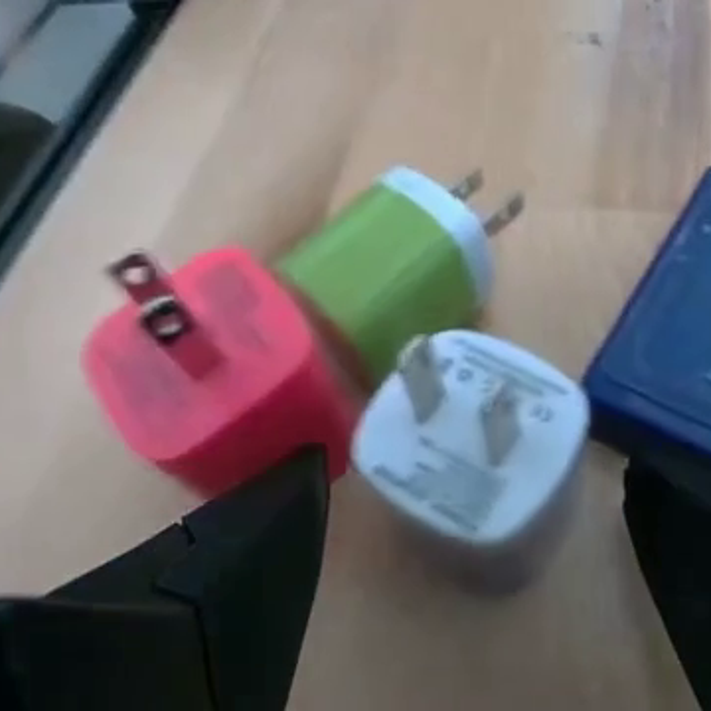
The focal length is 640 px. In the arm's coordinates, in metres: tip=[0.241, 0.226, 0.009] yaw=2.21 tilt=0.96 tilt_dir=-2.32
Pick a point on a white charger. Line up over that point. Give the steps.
White charger: pixel (473, 459)
Spot straight below the gripper: (475, 465)
Gap right in the picture ≈ 0.002 m
Gap up in the picture ≈ -0.005 m
Picture right, in the arm's axes = (cos(yaw), sin(yaw)) = (cos(2.21), sin(2.21)) = (-0.597, 0.803)
Picture up, in the arm's axes = (-sin(yaw), cos(yaw)) = (-0.803, -0.597)
Move = gap right × picture right + gap up × picture up = 0.002 × (-0.597, 0.803) + (-0.005) × (-0.803, -0.597) = (0.003, 0.005) m
Goal = tip + move = (0.241, 0.226) + (0.003, 0.005) = (0.244, 0.231) m
Distance to move = √(0.003² + 0.005²) = 0.006 m
Lined up before moving (within 0.02 m)? 0.006 < 0.02, so yes
